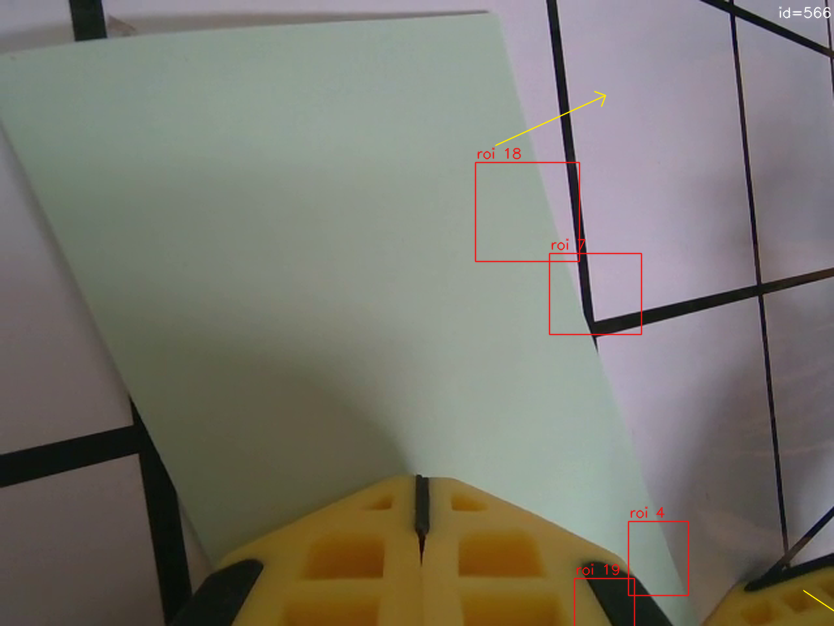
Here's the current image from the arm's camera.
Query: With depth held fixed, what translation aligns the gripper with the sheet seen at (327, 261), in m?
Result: Left: 0.016 m and up: 0.041 m
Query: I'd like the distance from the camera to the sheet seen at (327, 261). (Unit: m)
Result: 0.089 m
